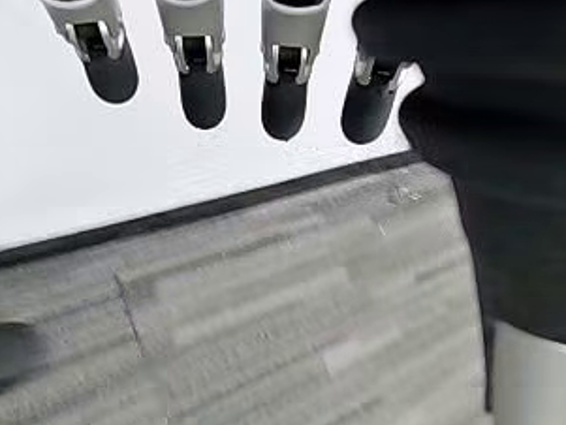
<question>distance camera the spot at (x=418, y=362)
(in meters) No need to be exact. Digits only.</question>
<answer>0.92</answer>
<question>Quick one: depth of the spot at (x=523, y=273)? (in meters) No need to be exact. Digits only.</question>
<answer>0.06</answer>
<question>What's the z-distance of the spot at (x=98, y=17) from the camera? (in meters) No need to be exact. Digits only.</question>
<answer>0.14</answer>
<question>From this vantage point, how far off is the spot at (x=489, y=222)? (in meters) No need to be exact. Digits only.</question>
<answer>0.07</answer>
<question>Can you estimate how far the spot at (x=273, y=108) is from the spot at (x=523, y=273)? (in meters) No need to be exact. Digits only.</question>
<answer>0.13</answer>
